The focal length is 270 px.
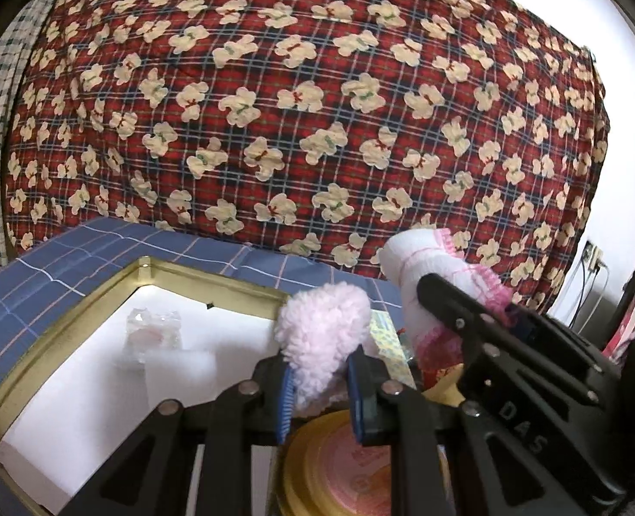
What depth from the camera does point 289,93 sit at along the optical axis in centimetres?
37.4

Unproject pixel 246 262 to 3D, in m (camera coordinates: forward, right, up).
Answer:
(0.431, -0.119, -0.007)

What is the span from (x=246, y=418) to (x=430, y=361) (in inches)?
4.03

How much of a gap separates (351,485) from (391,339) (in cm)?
15.6

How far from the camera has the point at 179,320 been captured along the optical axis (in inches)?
9.76

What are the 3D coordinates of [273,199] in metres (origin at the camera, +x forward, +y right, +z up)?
(0.449, -0.076, 0.103)

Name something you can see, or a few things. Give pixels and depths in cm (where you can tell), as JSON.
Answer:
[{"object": "round gold lid", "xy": [346, 477], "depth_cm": 10.7}, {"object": "crumpled clear wrapper", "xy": [153, 329]}, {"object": "gold-rimmed tin box", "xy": [68, 316]}]

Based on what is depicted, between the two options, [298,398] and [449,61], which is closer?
[298,398]

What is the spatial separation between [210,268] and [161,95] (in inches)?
13.14

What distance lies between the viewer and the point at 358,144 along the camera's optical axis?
0.415 metres

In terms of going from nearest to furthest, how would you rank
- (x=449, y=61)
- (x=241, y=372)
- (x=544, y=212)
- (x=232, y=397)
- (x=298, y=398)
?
1. (x=232, y=397)
2. (x=298, y=398)
3. (x=241, y=372)
4. (x=449, y=61)
5. (x=544, y=212)

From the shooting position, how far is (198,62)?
332mm

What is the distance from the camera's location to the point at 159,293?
0.271 meters

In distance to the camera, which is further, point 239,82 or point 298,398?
point 239,82

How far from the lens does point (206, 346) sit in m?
0.231

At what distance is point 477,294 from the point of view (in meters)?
0.116

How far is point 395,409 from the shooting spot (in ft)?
0.219

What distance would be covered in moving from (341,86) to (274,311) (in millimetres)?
363
